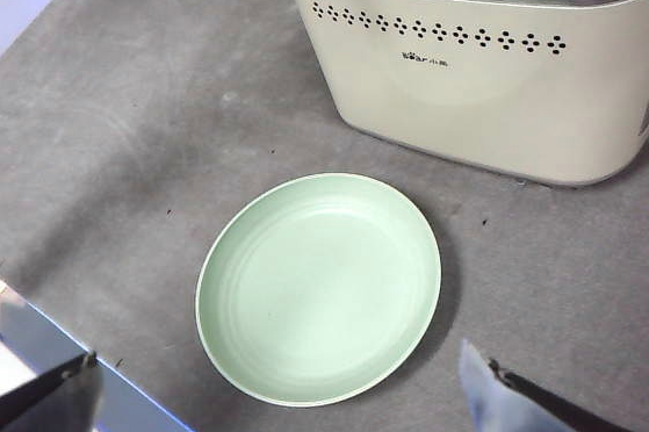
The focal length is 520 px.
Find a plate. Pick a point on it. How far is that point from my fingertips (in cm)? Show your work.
Where the fingertips would meet: at (286, 365), depth ~ 13.4 cm
Plate: at (318, 283), depth ~ 42.4 cm
Ahead = object depth - fingertip depth = 42.4 - 13.4 = 29.0 cm
Right of the fingertips ~ 2.6 cm
Down from the fingertips ~ -1.0 cm
Straight-line distance = sqrt(ahead**2 + right**2 + down**2) = sqrt(29.0**2 + 2.6**2 + (-1.0)**2) = 29.1 cm
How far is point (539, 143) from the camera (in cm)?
35.2
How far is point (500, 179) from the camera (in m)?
0.417
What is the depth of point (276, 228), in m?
0.460
